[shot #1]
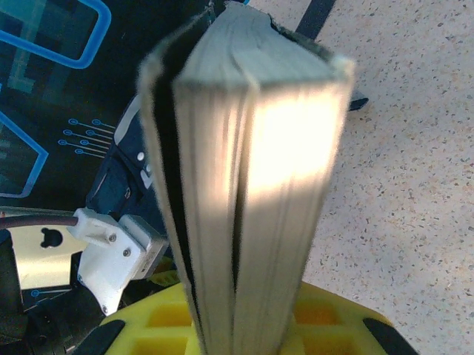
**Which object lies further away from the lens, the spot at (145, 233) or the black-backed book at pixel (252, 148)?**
I'd go with the spot at (145, 233).

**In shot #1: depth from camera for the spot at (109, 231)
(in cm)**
I'd say 23 cm.

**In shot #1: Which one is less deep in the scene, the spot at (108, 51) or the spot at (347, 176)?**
It looks like the spot at (347, 176) is nearer.

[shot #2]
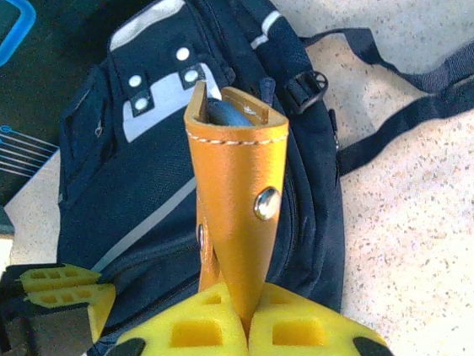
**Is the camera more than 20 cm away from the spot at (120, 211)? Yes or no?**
Yes.

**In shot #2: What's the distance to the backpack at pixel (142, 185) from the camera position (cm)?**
The camera is 28 cm from the backpack at pixel (142, 185).

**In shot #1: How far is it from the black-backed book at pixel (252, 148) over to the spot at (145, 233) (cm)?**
approx 20 cm

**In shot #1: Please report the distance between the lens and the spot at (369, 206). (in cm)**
25 cm, roughly.

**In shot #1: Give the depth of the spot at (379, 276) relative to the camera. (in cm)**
The spot at (379, 276) sits about 24 cm away.

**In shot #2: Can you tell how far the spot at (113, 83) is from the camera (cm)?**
It's 38 cm away.

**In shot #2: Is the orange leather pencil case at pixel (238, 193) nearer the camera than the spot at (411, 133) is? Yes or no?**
Yes.

